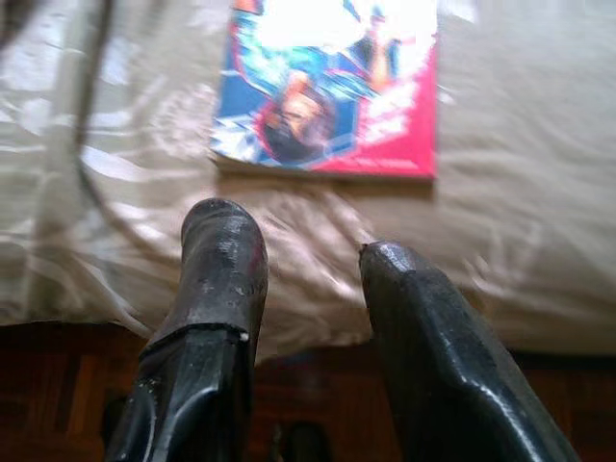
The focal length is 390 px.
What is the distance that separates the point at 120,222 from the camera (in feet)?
0.90

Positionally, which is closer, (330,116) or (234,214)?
(234,214)

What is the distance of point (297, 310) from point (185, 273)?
0.22 metres

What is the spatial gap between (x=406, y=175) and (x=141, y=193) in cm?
18.7

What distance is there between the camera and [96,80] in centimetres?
29.4

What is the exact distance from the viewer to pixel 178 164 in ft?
0.91

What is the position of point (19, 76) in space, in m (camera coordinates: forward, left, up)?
(0.290, 0.214, 0.117)

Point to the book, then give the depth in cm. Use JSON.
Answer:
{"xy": [332, 90], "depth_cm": 27.5}

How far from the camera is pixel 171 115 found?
284mm

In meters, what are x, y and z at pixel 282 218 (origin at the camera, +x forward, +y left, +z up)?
(0.268, 0.014, 0.008)

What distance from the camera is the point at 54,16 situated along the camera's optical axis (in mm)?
296

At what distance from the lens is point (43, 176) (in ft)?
0.90

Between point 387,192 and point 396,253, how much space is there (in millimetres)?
186

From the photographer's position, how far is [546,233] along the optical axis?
0.827 ft

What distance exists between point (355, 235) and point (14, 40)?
0.30m

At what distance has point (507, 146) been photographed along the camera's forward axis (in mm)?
261
